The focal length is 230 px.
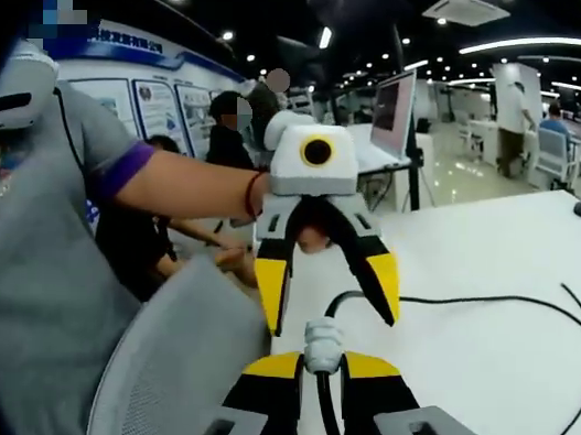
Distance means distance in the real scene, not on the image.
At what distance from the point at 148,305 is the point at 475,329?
450 mm

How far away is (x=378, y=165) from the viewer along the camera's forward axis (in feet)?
1.75

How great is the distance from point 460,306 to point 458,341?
0.07m

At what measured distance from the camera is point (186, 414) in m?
0.18

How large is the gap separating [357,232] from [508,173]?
3.95 meters

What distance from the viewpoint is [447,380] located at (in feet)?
0.61

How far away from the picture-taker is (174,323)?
24.3 cm

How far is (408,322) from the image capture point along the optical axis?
0.953 ft

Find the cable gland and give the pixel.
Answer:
(323, 345)

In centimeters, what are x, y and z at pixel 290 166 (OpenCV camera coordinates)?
(0.0, -4.3, 19.6)

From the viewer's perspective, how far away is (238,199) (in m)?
0.30

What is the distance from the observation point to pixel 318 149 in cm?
18.9

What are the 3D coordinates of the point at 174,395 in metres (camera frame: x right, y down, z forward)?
(-0.140, 0.196, 0.185)

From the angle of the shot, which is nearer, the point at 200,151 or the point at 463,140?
the point at 200,151

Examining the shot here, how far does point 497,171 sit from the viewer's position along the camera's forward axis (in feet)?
8.54

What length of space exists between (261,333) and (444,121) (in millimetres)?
6175

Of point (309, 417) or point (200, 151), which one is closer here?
point (309, 417)

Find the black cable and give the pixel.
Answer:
(502, 298)

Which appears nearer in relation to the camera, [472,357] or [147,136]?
[472,357]
